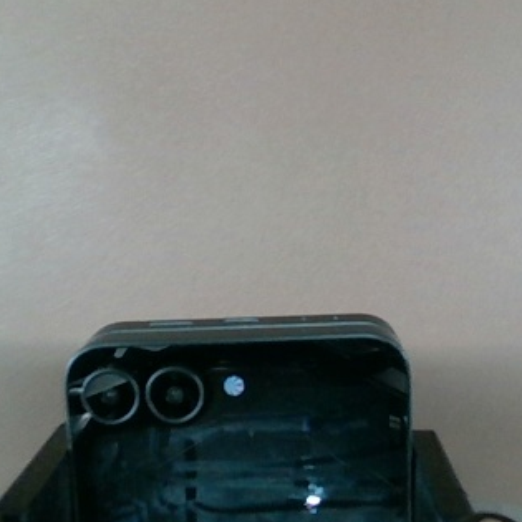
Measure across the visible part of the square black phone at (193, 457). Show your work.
Actual size ≈ 7.0 cm
Edge pixels: (72, 457), (411, 457)
Size in pixels = 411 − 72 = 339 px
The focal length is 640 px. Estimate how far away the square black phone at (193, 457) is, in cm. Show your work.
Distance = focal length × actual size ÷ size in pixels = 640 × 7.0 ÷ 339 = 13.2 cm
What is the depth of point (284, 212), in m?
0.231
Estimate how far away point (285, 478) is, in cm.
13.2
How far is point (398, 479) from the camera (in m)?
0.131
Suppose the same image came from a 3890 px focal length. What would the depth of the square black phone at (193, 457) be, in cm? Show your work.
Distance = focal length × actual size ÷ size in pixels = 3890 × 7.0 ÷ 339 = 80.3 cm
